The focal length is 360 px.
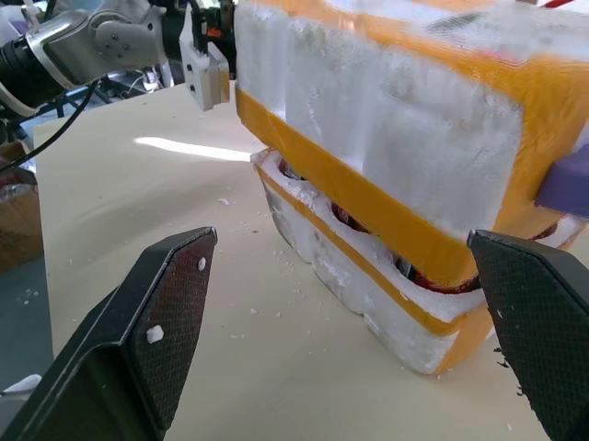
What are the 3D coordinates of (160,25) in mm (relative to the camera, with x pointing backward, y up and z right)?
(-329, 179, -119)

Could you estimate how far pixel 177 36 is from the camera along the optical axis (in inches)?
12.93

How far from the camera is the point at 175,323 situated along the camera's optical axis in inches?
2.87

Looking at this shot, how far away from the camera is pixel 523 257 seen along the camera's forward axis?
0.255ft

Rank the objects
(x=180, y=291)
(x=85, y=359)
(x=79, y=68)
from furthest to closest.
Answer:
(x=79, y=68) → (x=180, y=291) → (x=85, y=359)

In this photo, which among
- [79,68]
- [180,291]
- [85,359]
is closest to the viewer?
[85,359]

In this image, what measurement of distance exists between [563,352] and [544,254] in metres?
0.02

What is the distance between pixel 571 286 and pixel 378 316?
0.760ft

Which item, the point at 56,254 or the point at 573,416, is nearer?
the point at 573,416

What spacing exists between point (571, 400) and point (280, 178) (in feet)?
0.93

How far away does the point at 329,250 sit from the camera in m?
0.31

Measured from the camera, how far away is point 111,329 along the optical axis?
2.33 inches

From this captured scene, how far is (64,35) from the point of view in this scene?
1.070 ft

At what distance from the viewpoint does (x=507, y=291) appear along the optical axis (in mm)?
83

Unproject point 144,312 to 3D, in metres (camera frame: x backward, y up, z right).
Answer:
(-0.062, -0.016, -0.025)

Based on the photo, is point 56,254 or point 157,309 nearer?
point 157,309

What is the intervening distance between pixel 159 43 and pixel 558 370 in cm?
37.5

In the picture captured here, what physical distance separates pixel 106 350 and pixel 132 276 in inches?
0.66

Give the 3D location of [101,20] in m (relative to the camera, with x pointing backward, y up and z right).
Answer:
(-0.324, 0.181, -0.170)

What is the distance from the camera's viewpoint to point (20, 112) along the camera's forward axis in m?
0.36

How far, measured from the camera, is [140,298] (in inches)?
2.53

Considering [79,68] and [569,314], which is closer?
[569,314]

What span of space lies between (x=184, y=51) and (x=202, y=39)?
0.069ft
